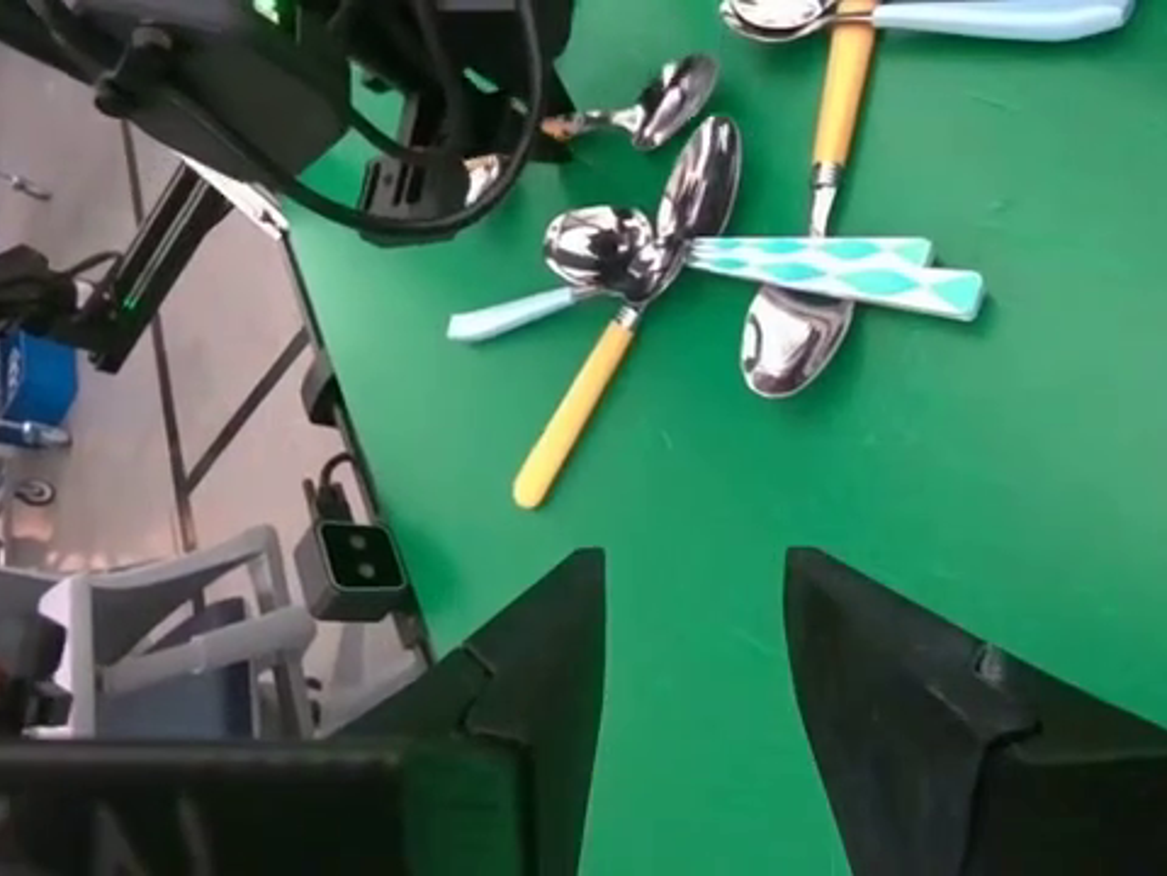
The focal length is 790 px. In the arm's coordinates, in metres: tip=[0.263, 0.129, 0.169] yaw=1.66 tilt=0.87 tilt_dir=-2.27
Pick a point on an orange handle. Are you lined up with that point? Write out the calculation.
Orange handle: at (852, 37)
Going straight down, the gripper lands at: (1018, 602)
Gap right in the picture ≈ -0.038 m
Gap up in the picture ≈ 0.216 m
Picture right, in the arm's axes = (cos(yaw), sin(yaw)) = (cos(1.66), sin(1.66)) = (-0.089, 0.996)
Picture up, in the arm's axes = (-sin(yaw), cos(yaw)) = (-0.996, -0.089)
Move = gap right × picture right + gap up × picture up = -0.038 × (-0.089, 0.996) + 0.216 × (-0.996, -0.089) = (-0.212, -0.057) m
Goal = tip + move = (0.263, 0.129) + (-0.212, -0.057) = (0.051, 0.072) m
Length of the move = √((-0.212)² + (-0.057)²) = 0.220 m
Lined up (within 0.02 m)? 0.220 ≥ 0.02, so no
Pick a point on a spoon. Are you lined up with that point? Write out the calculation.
Spoon: at (599, 246)
Going straight down, the gripper lands at: (1018, 602)
Gap right in the picture ≈ -0.154 m
Gap up in the picture ≈ 0.157 m
Picture right, in the arm's axes = (cos(yaw), sin(yaw)) = (cos(1.66), sin(1.66)) = (-0.089, 0.996)
Picture up, in the arm's axes = (-sin(yaw), cos(yaw)) = (-0.996, -0.089)
Move = gap right × picture right + gap up × picture up = -0.154 × (-0.089, 0.996) + 0.157 × (-0.996, -0.089) = (-0.143, -0.167) m
Goal = tip + move = (0.263, 0.129) + (-0.143, -0.167) = (0.120, -0.038) m
Length of the move = √((-0.143)² + (-0.167)²) = 0.220 m
Lined up (within 0.02 m)? 0.220 ≥ 0.02, so no
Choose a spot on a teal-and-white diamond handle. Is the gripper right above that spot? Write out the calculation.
Teal-and-white diamond handle: at (852, 268)
Going straight down, the gripper lands at: (1018, 602)
Gap right in the picture ≈ -0.041 m
Gap up in the picture ≈ 0.116 m
Picture right, in the arm's axes = (cos(yaw), sin(yaw)) = (cos(1.66), sin(1.66)) = (-0.089, 0.996)
Picture up, in the arm's axes = (-sin(yaw), cos(yaw)) = (-0.996, -0.089)
Move = gap right × picture right + gap up × picture up = -0.041 × (-0.089, 0.996) + 0.116 × (-0.996, -0.089) = (-0.112, -0.051) m
Goal = tip + move = (0.263, 0.129) + (-0.112, -0.051) = (0.151, 0.078) m
Length of the move = √((-0.112)² + (-0.051)²) = 0.123 m
Lined up (within 0.02 m)? 0.123 ≥ 0.02, so no
